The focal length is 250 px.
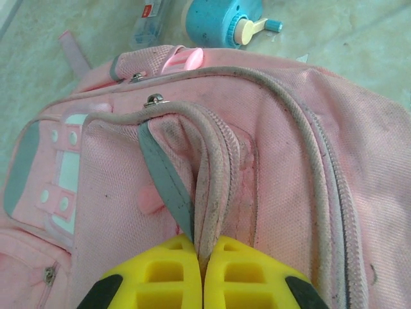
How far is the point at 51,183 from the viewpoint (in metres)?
0.235

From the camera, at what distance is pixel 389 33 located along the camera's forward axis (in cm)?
25.3

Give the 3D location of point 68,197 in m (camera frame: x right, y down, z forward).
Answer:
(-0.114, 0.035, 0.216)

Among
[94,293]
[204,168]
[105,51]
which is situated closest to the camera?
[94,293]

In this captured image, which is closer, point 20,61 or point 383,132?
point 383,132

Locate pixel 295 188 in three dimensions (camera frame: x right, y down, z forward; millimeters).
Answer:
(34, 11, 92)

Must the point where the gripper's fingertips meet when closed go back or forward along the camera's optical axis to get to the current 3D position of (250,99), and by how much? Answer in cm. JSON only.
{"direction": "forward", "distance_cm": 1.9}

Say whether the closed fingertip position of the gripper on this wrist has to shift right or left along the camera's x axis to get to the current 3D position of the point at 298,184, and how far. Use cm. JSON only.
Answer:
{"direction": "right", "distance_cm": 3.4}

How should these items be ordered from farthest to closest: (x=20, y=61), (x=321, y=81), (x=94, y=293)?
(x=20, y=61), (x=321, y=81), (x=94, y=293)

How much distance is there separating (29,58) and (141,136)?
19.03 inches

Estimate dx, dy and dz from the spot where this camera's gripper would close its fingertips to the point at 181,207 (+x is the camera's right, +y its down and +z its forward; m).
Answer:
(-0.009, -0.015, 0.003)

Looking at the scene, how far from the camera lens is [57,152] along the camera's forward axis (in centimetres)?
23.8

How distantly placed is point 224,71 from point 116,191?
0.087 metres

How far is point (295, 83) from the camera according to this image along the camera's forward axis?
11.5 cm

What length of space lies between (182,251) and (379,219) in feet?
0.231

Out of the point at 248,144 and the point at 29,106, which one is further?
the point at 29,106

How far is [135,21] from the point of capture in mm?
395

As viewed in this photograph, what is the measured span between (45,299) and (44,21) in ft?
1.662

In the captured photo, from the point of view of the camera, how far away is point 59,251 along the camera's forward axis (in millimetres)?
215

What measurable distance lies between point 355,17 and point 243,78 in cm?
24.1

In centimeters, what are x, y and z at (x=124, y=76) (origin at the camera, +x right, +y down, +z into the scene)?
(-8.0, -8.4, 26.3)

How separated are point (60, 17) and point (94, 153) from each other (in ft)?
1.501

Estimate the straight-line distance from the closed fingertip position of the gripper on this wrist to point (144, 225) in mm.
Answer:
44

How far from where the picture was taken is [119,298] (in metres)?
0.055

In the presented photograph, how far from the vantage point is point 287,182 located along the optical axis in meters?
0.094

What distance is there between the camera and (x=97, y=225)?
0.493 ft

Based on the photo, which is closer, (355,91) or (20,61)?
(355,91)
